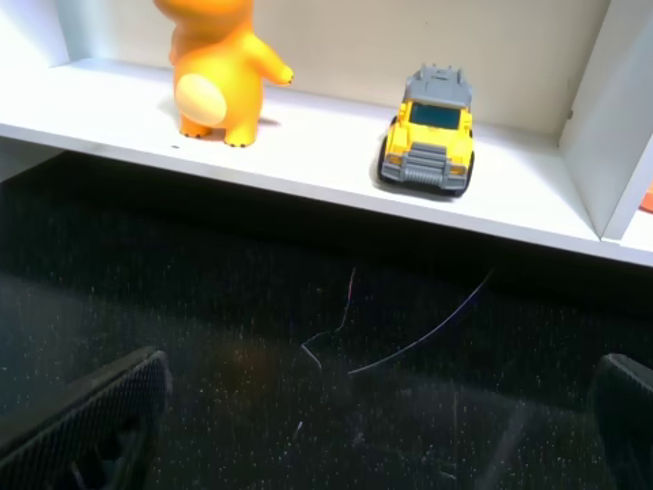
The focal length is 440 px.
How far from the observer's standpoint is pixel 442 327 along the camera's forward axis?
33.3cm

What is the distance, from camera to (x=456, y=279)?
38.2cm

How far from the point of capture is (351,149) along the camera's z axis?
0.358m

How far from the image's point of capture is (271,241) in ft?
1.341

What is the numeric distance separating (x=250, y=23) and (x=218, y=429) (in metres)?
0.266

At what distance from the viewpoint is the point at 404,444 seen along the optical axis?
0.252 metres

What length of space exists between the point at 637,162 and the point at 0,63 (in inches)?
21.26

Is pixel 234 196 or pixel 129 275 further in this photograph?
pixel 234 196

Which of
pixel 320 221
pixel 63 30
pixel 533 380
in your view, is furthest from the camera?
pixel 63 30

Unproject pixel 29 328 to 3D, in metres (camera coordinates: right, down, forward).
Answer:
(-0.199, 0.056, 0.306)

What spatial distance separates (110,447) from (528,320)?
33.2 cm

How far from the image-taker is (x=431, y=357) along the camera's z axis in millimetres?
308

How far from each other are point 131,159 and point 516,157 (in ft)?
1.019

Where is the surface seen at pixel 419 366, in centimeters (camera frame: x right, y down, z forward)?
(6.5, 8.4, 30.0)

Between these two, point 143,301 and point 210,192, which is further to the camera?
point 210,192

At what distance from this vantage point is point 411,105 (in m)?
0.293

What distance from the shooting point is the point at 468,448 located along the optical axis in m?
0.251
